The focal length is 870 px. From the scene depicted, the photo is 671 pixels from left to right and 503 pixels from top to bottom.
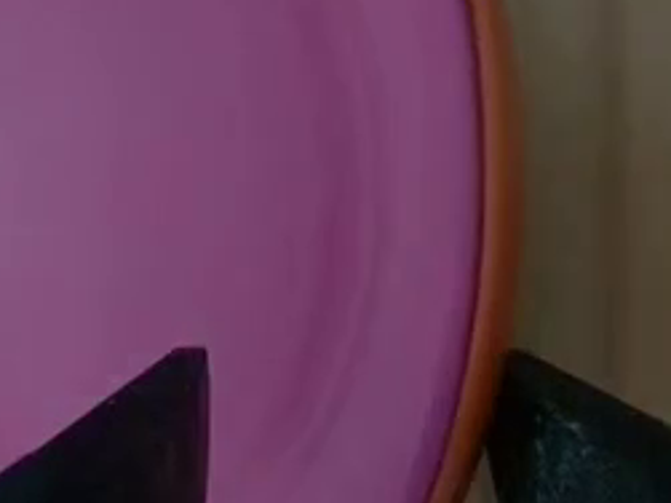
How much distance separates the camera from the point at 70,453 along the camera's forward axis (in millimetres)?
74

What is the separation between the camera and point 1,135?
0.599ft

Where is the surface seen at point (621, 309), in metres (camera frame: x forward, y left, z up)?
(0.167, -0.054, -0.011)

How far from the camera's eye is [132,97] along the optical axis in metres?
0.17

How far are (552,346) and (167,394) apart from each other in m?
0.11

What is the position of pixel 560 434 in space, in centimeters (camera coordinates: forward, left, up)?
(8.6, -2.2, -1.8)

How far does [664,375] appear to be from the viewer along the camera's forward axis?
16.3 cm

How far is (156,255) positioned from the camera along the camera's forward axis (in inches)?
6.66

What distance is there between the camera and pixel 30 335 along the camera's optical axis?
18.2 centimetres

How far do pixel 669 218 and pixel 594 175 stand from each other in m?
0.02

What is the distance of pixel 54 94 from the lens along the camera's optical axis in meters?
0.18

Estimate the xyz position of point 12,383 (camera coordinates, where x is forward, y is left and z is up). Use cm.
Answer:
(18.3, 7.0, -2.9)

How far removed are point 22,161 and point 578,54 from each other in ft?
0.38

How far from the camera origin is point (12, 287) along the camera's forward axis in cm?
18.4

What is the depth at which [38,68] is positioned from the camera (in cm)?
17.7

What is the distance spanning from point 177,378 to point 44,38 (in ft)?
0.36
